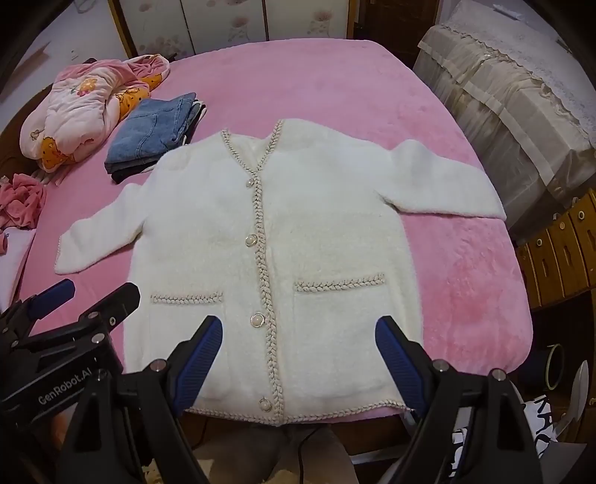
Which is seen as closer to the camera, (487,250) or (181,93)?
(487,250)

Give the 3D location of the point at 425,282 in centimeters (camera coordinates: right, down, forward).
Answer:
(22.5, 4.6, 35.8)

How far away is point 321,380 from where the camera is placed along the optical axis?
304mm

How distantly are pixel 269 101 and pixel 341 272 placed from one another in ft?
1.901

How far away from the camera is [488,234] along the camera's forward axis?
382mm

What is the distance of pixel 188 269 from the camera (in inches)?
14.78

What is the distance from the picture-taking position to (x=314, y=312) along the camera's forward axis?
342 mm

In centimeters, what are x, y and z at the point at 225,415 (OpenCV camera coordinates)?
(-11.9, 26.2, 29.4)

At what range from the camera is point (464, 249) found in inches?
14.72

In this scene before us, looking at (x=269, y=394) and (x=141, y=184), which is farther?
(x=141, y=184)

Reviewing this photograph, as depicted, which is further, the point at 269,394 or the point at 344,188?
the point at 344,188

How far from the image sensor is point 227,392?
301mm

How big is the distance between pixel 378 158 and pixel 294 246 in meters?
0.276

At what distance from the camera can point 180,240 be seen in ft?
1.303

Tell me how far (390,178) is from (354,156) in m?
0.094

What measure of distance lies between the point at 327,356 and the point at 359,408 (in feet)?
0.346

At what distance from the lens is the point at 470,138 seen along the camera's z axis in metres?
0.848

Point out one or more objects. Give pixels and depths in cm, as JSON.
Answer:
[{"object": "cardigan", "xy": [269, 239], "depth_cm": 39.3}]
